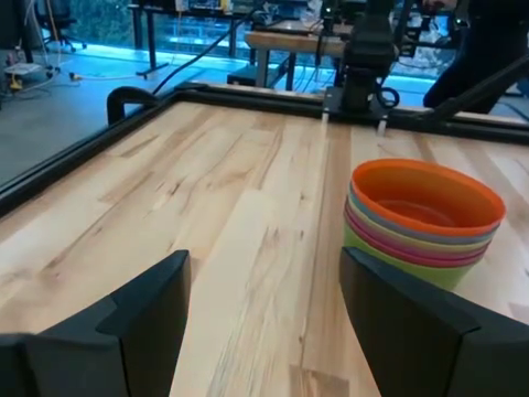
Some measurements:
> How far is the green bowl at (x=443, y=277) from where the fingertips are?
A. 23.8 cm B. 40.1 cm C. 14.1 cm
A
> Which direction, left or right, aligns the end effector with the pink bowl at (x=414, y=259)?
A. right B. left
A
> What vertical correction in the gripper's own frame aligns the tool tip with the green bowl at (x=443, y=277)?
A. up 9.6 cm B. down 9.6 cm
B
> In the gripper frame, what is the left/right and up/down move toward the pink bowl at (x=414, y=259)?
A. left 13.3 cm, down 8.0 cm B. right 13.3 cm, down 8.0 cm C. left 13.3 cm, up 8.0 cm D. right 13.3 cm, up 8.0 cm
B
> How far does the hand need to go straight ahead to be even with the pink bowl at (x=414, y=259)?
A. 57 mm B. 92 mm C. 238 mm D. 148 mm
D
